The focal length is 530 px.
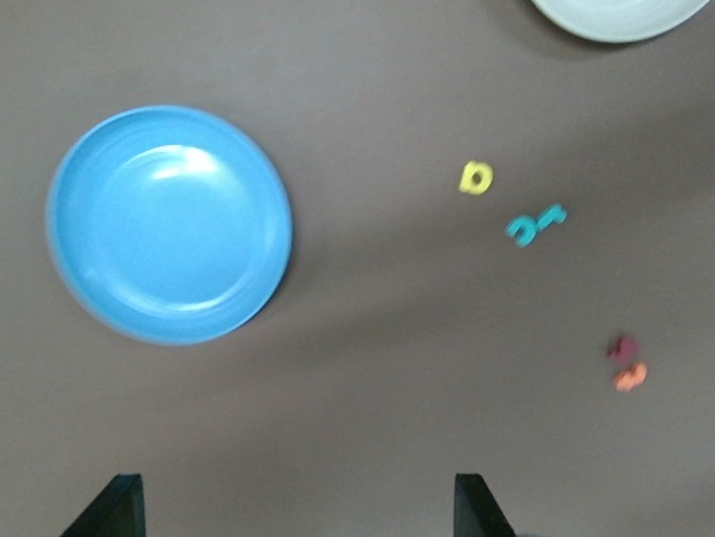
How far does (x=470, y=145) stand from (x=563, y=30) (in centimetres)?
12.0

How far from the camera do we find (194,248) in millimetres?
455

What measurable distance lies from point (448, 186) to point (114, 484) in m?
0.39

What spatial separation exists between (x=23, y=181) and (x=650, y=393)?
0.62 m

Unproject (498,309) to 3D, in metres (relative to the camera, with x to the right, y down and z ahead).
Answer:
(0.132, 0.039, 0.500)

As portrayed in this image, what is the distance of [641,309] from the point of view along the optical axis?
514mm

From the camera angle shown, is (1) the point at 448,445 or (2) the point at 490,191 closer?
(2) the point at 490,191

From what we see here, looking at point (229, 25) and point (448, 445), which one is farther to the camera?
point (448, 445)

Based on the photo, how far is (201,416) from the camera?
1.621 feet

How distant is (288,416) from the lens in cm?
50.3

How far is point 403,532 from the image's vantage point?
0.54 metres

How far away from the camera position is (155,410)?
0.49 m

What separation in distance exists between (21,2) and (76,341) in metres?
0.28

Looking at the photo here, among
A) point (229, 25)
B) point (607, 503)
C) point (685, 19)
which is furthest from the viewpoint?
point (607, 503)

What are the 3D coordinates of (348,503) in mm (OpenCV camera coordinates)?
(-10, 242, 530)

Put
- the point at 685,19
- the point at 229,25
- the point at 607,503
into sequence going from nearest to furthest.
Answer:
the point at 229,25
the point at 685,19
the point at 607,503

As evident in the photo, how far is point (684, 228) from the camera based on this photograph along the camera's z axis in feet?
1.64

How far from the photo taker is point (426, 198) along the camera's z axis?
47.1cm

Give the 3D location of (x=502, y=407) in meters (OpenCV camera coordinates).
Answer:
(0.144, 0.138, 0.522)

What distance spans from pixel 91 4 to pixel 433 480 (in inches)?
20.82

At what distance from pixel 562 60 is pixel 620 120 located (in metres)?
0.07

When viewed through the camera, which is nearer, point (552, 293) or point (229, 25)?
point (229, 25)

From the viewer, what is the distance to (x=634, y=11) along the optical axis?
17.69 inches
